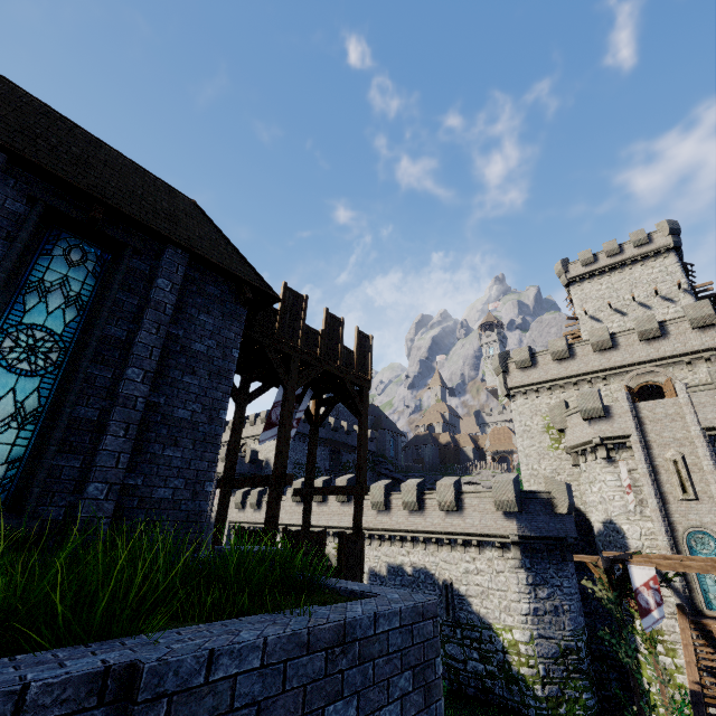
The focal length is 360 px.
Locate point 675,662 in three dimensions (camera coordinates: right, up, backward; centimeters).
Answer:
(1649, -1585, -1861)

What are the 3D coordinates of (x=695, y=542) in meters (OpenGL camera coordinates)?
(18.55, -10.12, -19.69)

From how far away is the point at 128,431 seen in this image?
605 centimetres

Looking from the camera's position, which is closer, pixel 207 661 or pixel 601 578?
pixel 207 661

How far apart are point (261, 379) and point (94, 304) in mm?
8473

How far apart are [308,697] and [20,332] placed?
650 centimetres

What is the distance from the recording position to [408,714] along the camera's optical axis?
3.55 meters

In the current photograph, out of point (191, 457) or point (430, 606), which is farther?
point (191, 457)

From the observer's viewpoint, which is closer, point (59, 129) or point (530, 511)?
point (59, 129)

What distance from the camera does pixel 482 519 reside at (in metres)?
22.9

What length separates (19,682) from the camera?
5.91ft

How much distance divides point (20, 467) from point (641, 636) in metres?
24.6

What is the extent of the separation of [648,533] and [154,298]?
27.6m

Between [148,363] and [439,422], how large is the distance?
77.8 m

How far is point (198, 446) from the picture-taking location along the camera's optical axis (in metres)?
7.30

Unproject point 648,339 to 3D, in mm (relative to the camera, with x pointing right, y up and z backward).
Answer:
(21579, 1372, -26609)

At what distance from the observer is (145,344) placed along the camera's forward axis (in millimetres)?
6621

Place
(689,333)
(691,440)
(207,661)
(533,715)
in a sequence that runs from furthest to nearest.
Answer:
1. (689,333)
2. (691,440)
3. (533,715)
4. (207,661)

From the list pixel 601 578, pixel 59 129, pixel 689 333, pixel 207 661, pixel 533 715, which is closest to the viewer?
pixel 207 661

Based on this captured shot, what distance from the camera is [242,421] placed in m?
13.5

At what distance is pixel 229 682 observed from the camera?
7.93 ft

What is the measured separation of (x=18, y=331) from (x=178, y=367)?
8.13 ft

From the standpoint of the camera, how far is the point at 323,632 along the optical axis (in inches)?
120
